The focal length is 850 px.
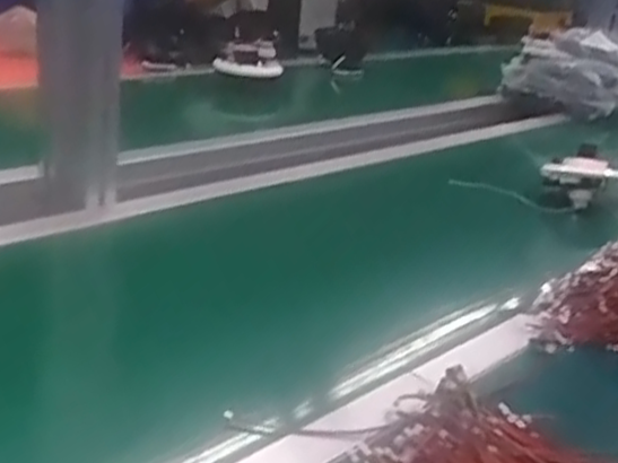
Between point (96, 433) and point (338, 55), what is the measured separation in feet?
3.351

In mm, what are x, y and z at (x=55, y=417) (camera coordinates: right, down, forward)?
(-348, 256, 1161)

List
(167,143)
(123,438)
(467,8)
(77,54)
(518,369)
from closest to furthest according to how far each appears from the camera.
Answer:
(518,369) < (77,54) < (123,438) < (167,143) < (467,8)

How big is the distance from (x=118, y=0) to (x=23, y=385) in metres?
0.549

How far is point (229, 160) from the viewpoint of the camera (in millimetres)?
1758

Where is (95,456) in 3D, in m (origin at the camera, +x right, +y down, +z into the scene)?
(-0.306, 0.323, 1.209)

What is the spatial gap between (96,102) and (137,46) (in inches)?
31.27

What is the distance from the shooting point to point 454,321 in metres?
0.815

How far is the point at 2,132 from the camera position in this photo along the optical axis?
1262 millimetres

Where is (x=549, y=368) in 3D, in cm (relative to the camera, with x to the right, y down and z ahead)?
(22.0, 12.5, 77.3)

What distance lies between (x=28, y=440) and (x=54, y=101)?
50.1 centimetres

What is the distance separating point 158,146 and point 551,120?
80.4cm

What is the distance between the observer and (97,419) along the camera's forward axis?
118.4 cm

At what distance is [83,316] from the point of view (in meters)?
1.114

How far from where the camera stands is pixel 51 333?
1113mm

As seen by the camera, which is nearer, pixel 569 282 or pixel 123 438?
pixel 569 282

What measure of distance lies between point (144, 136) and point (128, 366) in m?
0.726

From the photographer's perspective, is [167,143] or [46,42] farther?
[167,143]

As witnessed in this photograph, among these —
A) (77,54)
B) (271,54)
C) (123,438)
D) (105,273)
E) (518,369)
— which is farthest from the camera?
(271,54)

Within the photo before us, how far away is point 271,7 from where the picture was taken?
6.559ft

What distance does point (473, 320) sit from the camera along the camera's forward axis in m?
0.810

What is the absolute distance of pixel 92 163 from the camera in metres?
0.949

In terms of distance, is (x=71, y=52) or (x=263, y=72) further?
(x=263, y=72)
